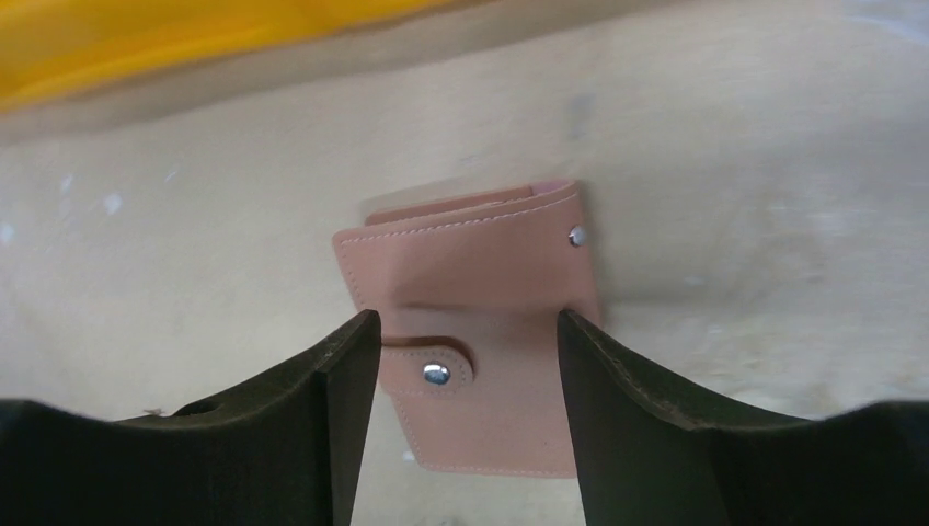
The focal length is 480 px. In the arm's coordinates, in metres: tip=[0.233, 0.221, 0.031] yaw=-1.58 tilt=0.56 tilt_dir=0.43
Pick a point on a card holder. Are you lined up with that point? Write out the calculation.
Card holder: pixel (466, 265)
Spot straight below the gripper: (481, 297)
Error right in the picture ≈ -0.005 m
Error up in the picture ≈ 0.012 m
Picture right, in the arm's axes = (cos(yaw), sin(yaw)) = (cos(-1.58), sin(-1.58)) = (-0.009, -1.000)
Picture up, in the arm's axes = (-sin(yaw), cos(yaw)) = (1.000, -0.009)
Move = error right × picture right + error up × picture up = -0.005 × (-0.009, -1.000) + 0.012 × (1.000, -0.009) = (0.012, 0.005) m
Target = tip + move = (0.233, 0.221) + (0.012, 0.005) = (0.245, 0.226) m
Distance to move = √(0.012² + 0.005²) = 0.013 m
Lined up (within 0.02 m)? 0.013 < 0.02, so yes
